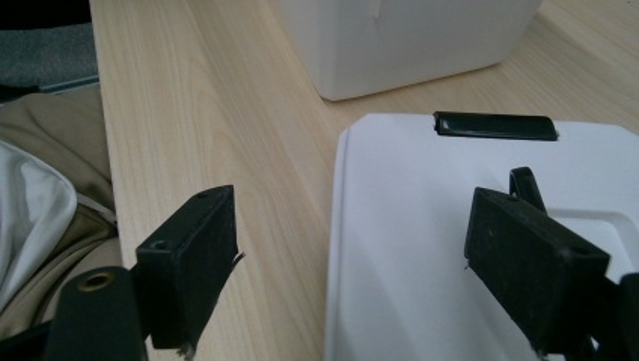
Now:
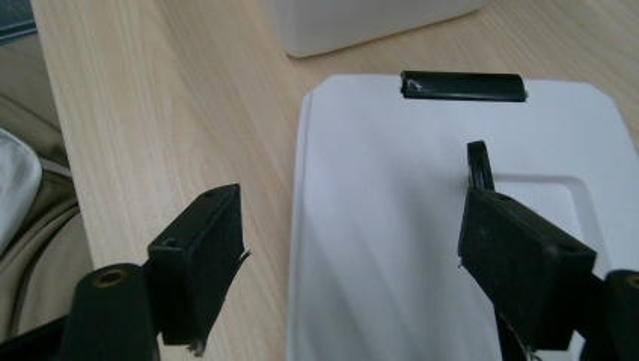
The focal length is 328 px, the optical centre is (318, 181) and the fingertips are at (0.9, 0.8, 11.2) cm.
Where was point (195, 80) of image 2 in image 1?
[235, 118]
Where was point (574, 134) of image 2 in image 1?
[612, 172]
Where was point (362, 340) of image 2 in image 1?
out of view
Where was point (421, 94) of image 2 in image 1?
[454, 131]
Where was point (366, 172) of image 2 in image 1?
[403, 200]
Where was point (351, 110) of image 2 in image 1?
[388, 144]
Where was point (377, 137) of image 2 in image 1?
[413, 169]
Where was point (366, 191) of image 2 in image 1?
[404, 218]
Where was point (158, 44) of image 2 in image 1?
[204, 87]
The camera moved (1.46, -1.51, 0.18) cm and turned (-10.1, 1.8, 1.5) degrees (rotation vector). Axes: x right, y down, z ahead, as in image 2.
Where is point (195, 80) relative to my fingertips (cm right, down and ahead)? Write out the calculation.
In image 1: (235, 118)
Lens distortion: small
With the camera's turn undone = (235, 118) rotated by (10.1, -1.8, -1.5) degrees = (217, 57)
Parallax in y = 57 − 80 = -23 px
Pixels from centre = 57 − 181 = -124 px
Depth = (focal length × move down − pixels from centre × move ahead) / parallax = (328 × (-1.51) − (-124) × 0.18) / (-23) = (-495.28 − (-22.32)) / (-23) = -472.96 / (-23) = 20.6 cm
Right of the camera = (x − centre x) × depth / focal length = (195 − 318) × 20.6 / 328 = -7.7 cm
Down from the camera = (y − centre y) × depth / focal length = (80 − 181) × 20.6 / 328 = -6.3 cm
From the fingertips = (right, down, depth) − fingertips = (-7.7, -6.3, 20.6) − (0.9, 0.8, 11.2) = (-8.6, -7.1, 9.4) cm
Between the fingers? no
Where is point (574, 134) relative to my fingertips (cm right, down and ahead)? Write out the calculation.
In image 1: (612, 172)
Lens distortion: small
With the camera's turn undone = (612, 172) rotated by (10.1, -1.8, -1.5) degrees = (599, 107)
Parallax in y = 107 − 134 = -27 px
Pixels from centre = 107 − 181 = -74 px
Depth = (focal length × move down − pixels from centre × move ahead) / parallax = (328 × (-1.51) − (-74) × 0.18) / (-27) = (-495.28 − (-13.32)) / (-27) = -481.96 / (-27) = 17.9 cm
Right of the camera ≈ 14.2 cm
Down from the camera ≈ -2.6 cm
From the fingertips = (right, down, depth) − fingertips = (14.2, -2.6, 17.9) − (0.9, 0.8, 11.2) = (13.3, -3.4, 6.7) cm
Between the fingers? no
